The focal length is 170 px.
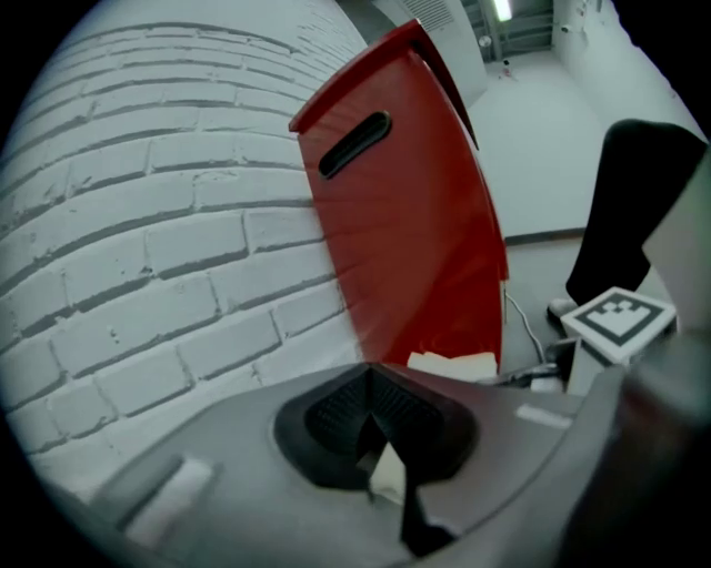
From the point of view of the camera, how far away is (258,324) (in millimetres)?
192

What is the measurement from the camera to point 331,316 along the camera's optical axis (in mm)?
276

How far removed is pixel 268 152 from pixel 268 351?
11.50 inches

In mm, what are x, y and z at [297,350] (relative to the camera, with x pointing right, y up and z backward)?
(-93, -101, -227)

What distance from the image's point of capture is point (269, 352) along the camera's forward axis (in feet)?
0.65

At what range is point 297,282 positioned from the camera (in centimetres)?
23.6

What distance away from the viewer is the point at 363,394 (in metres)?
0.10

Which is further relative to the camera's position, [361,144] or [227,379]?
[227,379]

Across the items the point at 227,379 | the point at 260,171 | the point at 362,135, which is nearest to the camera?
the point at 362,135

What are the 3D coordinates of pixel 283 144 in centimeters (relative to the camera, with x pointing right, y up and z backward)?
(-12.7, 22.7, -21.7)

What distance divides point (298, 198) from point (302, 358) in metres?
0.25

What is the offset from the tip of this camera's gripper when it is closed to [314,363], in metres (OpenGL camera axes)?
(-0.080, -0.077, -0.135)

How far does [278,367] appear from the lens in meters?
0.20

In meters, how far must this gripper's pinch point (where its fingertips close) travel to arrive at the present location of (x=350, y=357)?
0.21

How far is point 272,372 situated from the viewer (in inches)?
7.73

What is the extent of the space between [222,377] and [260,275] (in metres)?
0.14

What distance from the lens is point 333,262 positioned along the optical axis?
27.5 centimetres

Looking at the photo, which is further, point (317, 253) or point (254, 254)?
point (317, 253)

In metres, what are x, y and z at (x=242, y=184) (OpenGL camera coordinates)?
(-0.158, 0.130, -0.179)

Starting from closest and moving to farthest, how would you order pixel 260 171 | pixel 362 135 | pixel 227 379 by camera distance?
pixel 362 135, pixel 227 379, pixel 260 171

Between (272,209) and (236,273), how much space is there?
103mm

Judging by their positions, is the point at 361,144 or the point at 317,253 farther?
the point at 317,253

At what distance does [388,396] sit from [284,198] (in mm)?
271

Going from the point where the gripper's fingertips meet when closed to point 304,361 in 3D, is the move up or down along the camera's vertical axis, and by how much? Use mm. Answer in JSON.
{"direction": "down", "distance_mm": 68}

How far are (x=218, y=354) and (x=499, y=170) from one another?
3.37 meters

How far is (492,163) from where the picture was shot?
1863 mm
